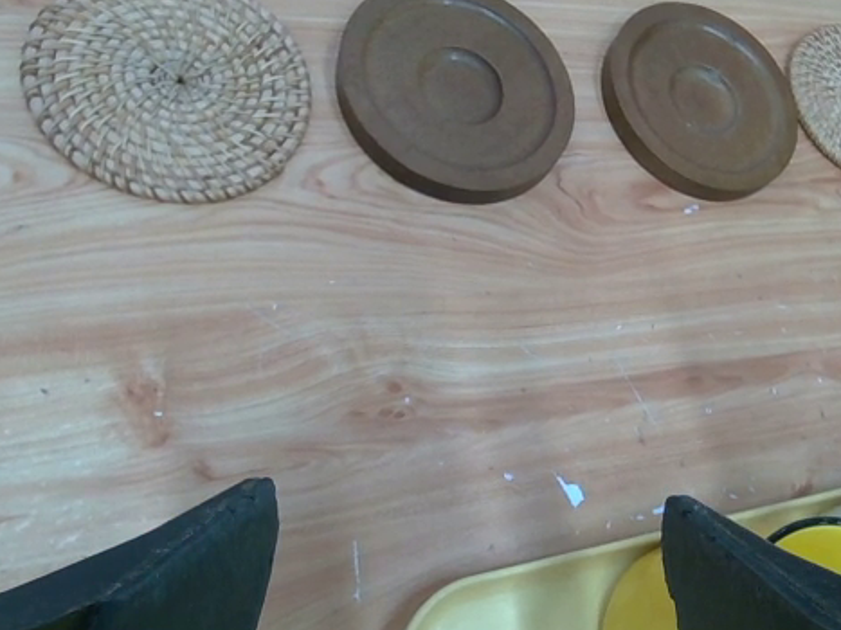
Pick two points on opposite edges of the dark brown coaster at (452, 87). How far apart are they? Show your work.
Actual span: about 10.8 cm
Edge pixels: (348, 21), (555, 159)
Span in the image = sqrt((555 - 348)^2 + (159 - 21)^2) = 249 px
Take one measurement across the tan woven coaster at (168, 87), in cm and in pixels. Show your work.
Actual span: about 10.7 cm
Edge pixels: (24, 91), (308, 91)
Span in the image = 308 - 24 = 284 px
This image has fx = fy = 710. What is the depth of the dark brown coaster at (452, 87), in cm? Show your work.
Distance = focal length * actual span / span in the image = 710 * 10.8 / 249 = 30.8 cm
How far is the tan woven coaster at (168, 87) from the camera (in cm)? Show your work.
Distance = focal length * actual span / span in the image = 710 * 10.7 / 284 = 26.7 cm
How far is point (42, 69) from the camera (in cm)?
26.5
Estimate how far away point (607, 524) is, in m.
0.293
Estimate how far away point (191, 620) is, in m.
0.106
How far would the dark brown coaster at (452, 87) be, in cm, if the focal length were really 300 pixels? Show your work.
Distance = focal length * actual span / span in the image = 300 * 10.8 / 249 = 13.0 cm
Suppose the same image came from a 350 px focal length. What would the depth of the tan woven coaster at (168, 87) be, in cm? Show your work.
Distance = focal length * actual span / span in the image = 350 * 10.7 / 284 = 13.2 cm
